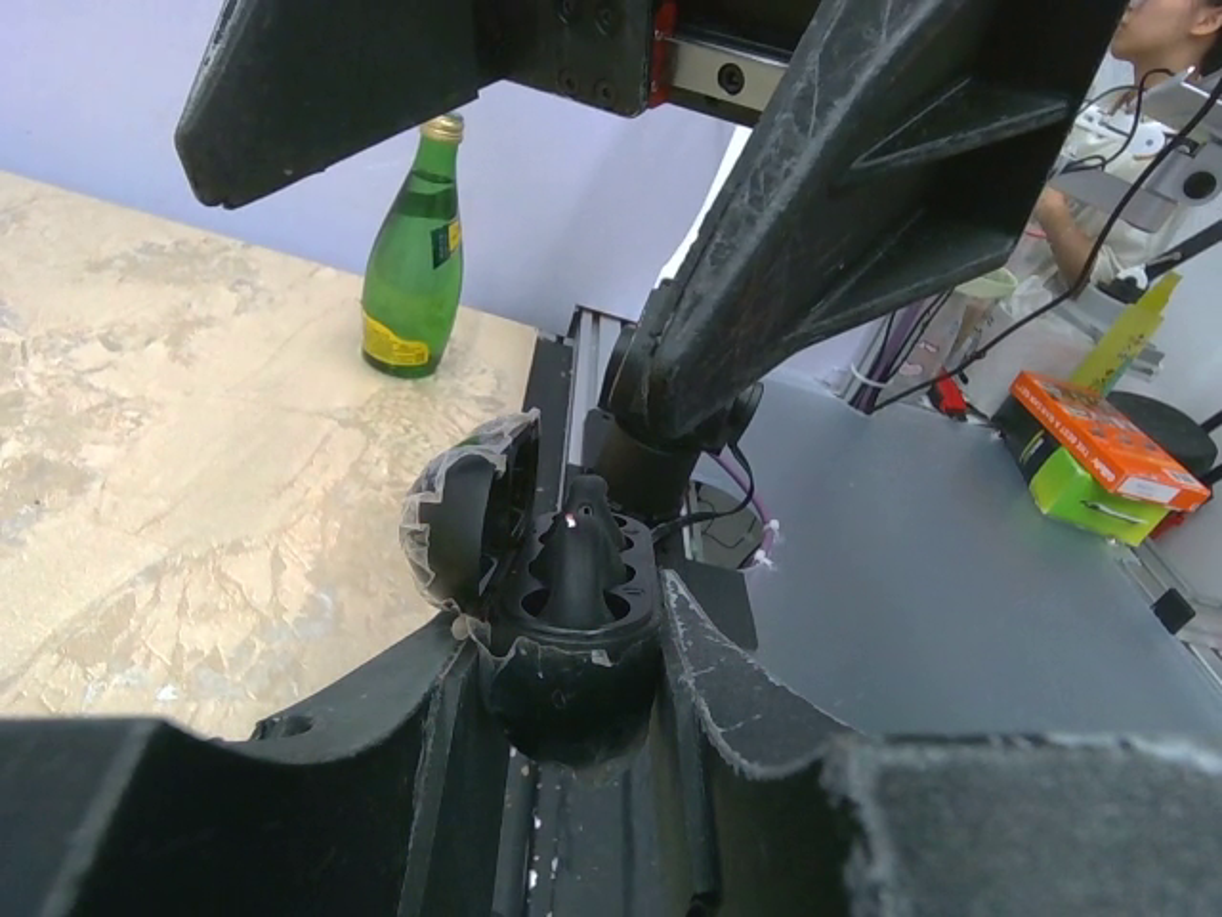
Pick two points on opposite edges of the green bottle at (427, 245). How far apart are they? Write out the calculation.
Physical size ≈ 5.8 cm
Edges: (376, 238), (461, 250)
Apparent size = √((461 - 376)² + (250 - 238)²) = 86 px
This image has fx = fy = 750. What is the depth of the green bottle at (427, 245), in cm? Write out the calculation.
Distance from the camera = focal length · physical size / apparent size = 750 · 5.8 / 86 = 50.6 cm
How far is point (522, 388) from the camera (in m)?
0.603
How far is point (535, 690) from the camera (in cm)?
10.3
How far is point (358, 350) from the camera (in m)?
0.569
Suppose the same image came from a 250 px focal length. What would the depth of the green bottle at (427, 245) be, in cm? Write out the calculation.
Distance from the camera = focal length · physical size / apparent size = 250 · 5.8 / 86 = 16.9 cm
